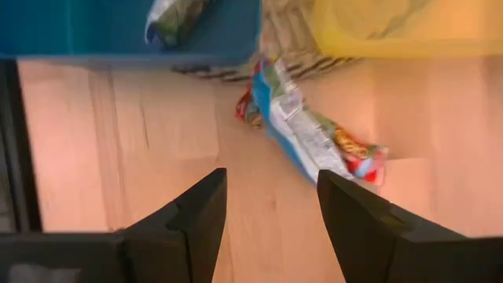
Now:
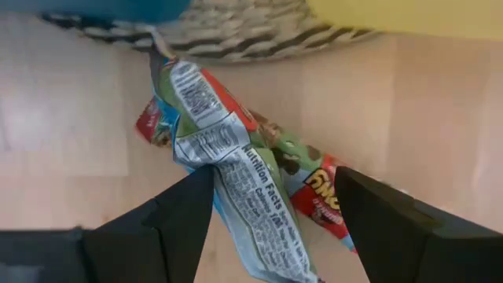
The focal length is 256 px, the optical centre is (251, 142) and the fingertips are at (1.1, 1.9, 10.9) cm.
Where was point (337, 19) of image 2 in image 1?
[335, 52]
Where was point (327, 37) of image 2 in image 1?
[330, 63]
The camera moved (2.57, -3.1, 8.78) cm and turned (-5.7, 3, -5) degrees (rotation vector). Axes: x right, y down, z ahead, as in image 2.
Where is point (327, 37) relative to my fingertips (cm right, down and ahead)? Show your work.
In image 1: (330, 63)
Lens distortion: small
Corrected for the turn = (330, 63) rotated by (5.7, -3, 5) degrees = (326, 43)
Shift in y = 43 − 37 = 6 px, too small to triangulate
Depth ≈ 11.9 cm
Right of the camera = (x − centre x) × depth ÷ focal length = (327 − 251) × 11.9 ÷ 256 = 3.5 cm
Down from the camera = (y − centre y) × depth ÷ focal length = (37 − 142) × 11.9 ÷ 256 = -4.9 cm
Offset = (right, down, depth) − fingertips = (3.5, -4.9, 11.9) − (1.1, 1.9, 10.9) = (2.4, -6.8, 1.0) cm
Between the fingers? no
